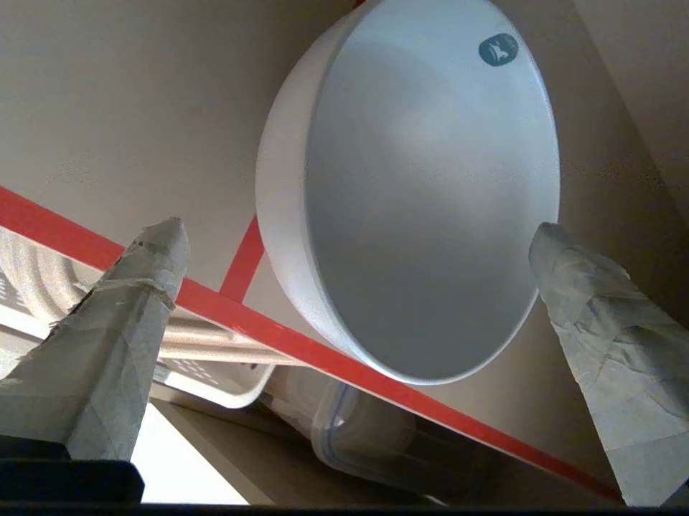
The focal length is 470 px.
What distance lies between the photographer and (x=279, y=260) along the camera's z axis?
0.12 metres

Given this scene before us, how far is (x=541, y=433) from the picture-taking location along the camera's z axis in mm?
311

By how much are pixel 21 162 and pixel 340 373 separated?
0.14 meters

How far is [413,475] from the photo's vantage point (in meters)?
0.53

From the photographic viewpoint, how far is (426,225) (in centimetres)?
18.0

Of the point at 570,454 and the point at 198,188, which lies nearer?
the point at 198,188

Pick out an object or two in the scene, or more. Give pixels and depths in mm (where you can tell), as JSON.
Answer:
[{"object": "dish", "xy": [429, 194], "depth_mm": 181}, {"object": "clear container", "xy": [365, 436]}]

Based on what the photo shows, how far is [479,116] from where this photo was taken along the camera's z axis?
171mm

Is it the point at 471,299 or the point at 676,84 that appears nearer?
the point at 471,299

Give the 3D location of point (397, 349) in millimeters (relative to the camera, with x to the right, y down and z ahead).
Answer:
(16, 28, 141)

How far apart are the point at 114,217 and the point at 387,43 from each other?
101 mm

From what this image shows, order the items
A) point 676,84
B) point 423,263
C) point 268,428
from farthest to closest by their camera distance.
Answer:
point 268,428 > point 676,84 > point 423,263

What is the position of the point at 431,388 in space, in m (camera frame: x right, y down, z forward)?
(0.043, 0.066, 0.235)

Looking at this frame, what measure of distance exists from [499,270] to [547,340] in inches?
6.28

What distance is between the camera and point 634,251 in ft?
1.28

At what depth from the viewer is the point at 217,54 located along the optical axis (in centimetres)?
15.1

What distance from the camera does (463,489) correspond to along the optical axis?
23.20 inches

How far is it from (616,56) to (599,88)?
2.1cm
